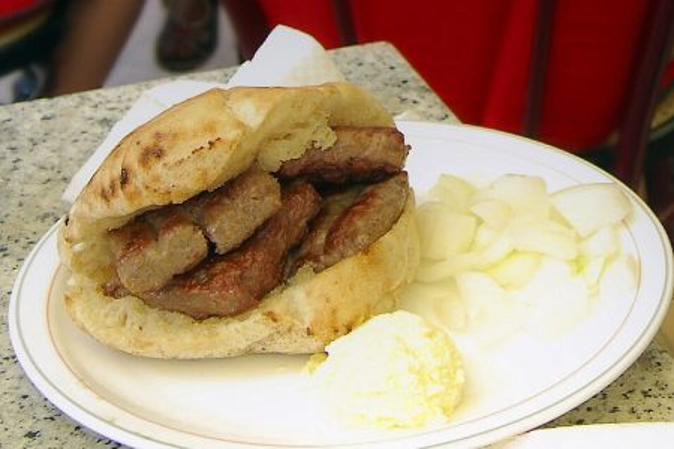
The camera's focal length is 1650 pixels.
> is the butter scoop over 30 mm wide
Answer yes or no.
Yes.
> How long does the meat filling at (264, 226) measure from end to end? [mm]
~136 mm.
> how wide the flatbread bun is? [mm]
~150 mm.
> What's the distance to the white paper napkin at (259, 71) from the camera position? [mm]
~853 mm.
> I'd like the distance from the camera to the butter scoop. [mm]
~653 mm.
> how far away is the meat filling at (264, 226) from the white paper napkin at (259, 71)
[mm]
~172 mm.
